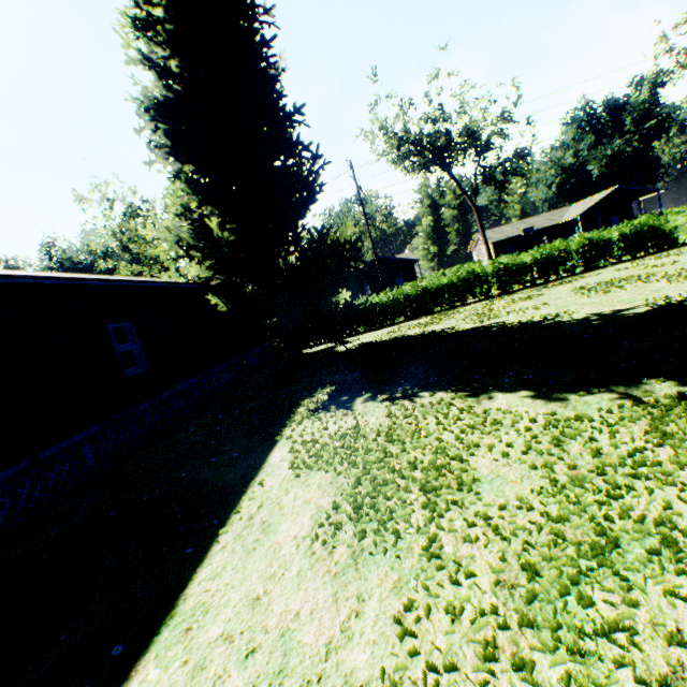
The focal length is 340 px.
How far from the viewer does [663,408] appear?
4.27m

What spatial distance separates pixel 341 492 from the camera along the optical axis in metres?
4.47

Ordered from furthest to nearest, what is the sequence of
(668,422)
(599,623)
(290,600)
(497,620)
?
1. (668,422)
2. (290,600)
3. (497,620)
4. (599,623)

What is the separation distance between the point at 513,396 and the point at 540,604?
403 centimetres

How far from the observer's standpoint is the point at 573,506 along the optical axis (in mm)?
3209

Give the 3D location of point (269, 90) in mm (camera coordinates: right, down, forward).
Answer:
(-2938, -10102, 13727)

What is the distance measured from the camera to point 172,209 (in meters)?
12.6

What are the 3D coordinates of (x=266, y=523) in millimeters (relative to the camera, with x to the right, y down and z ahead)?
(-968, 2268, 4332)

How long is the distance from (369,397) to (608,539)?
574 centimetres

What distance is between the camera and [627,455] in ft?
11.9

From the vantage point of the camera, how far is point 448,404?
6398 millimetres

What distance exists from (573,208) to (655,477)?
61734 millimetres

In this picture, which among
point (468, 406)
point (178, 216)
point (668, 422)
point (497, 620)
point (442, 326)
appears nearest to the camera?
point (497, 620)

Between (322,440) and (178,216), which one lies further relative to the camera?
(178,216)

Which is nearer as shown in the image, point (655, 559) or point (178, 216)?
point (655, 559)

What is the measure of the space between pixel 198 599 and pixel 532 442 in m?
4.20

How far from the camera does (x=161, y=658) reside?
285 centimetres

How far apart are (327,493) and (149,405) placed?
842 centimetres

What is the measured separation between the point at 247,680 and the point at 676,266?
18.9m

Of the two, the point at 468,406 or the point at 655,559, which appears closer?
the point at 655,559

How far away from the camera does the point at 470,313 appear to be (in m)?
17.0

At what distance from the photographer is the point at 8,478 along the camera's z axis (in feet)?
21.5

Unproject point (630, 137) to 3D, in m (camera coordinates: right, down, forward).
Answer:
(48.35, -34.62, 57.84)
